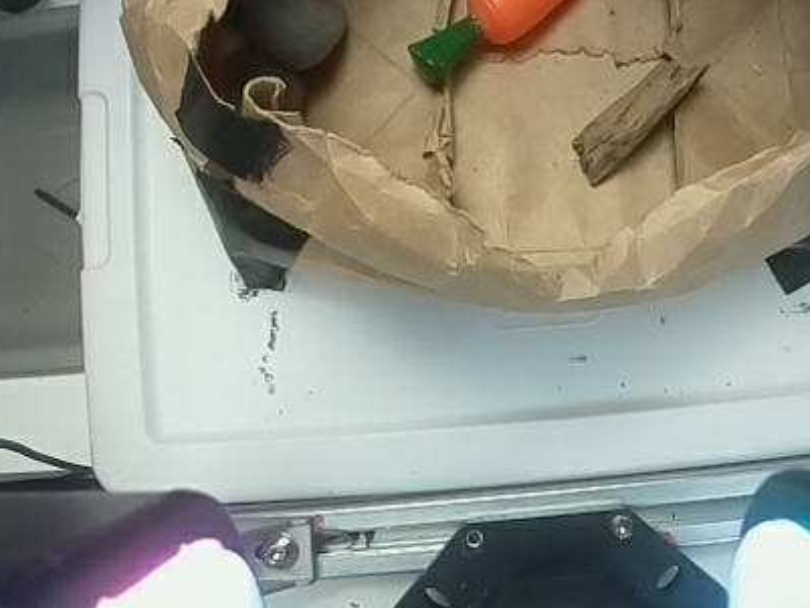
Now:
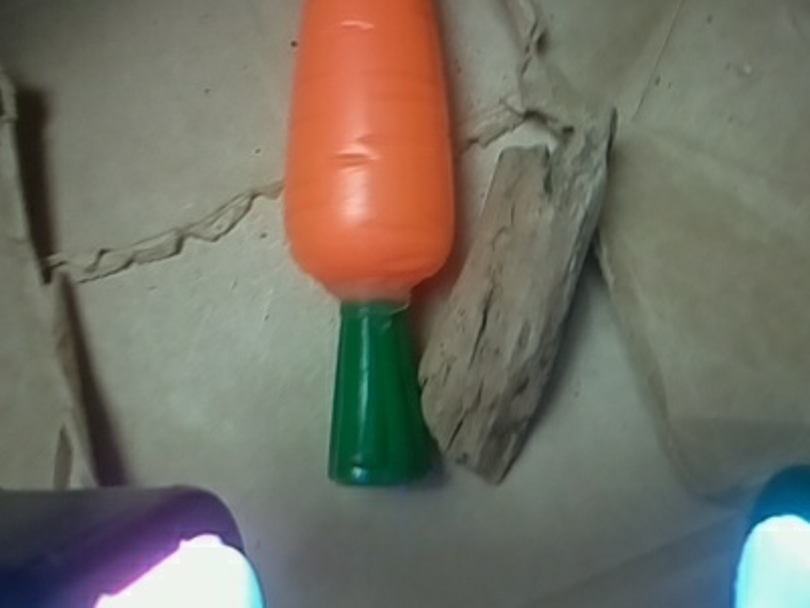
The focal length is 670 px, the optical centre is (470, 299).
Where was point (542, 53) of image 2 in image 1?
[677, 33]
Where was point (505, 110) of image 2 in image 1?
[654, 51]
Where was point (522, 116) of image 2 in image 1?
[660, 55]
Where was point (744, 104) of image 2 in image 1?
[751, 80]
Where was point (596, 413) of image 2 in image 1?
[650, 178]
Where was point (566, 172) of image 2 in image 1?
[671, 76]
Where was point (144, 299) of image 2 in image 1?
[484, 74]
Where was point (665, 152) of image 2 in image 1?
[712, 88]
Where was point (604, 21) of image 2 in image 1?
[706, 29]
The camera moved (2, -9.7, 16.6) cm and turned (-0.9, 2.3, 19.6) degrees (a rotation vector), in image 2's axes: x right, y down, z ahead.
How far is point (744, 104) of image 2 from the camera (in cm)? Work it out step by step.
Match in image 1: (751, 80)
Lens distortion: small
Without the rotation = (751, 80) rotated by (0.9, -2.3, -19.6) degrees = (632, -5)
Shift in x = 632 - 744 = -112 px
Pixels from centre = 632 - 470 = 162 px
Depth = (focal length * move right - pixels from centre * move ahead) / shift = (670 * 2 - 162 * 16.6) / (-112) = (1340 - 2689.2) / (-112) = -1349.2 / (-112) = 12.0 cm
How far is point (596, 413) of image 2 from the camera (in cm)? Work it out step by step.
Match in image 1: (650, 178)
Lens distortion: small
Without the rotation = (650, 178) rotated by (0.9, -2.3, -19.6) degrees = (570, 120)
Shift in y = 120 - 413 = -293 px
Pixels from centre = 120 - 299 = -179 px
Depth = (focal length * move down - pixels from centre * move ahead) / shift = (670 * (-9.7) - (-179) * 16.6) / (-293) = (-6499 - (-2971.4)) / (-293) = -3527.6 / (-293) = 12.0 cm
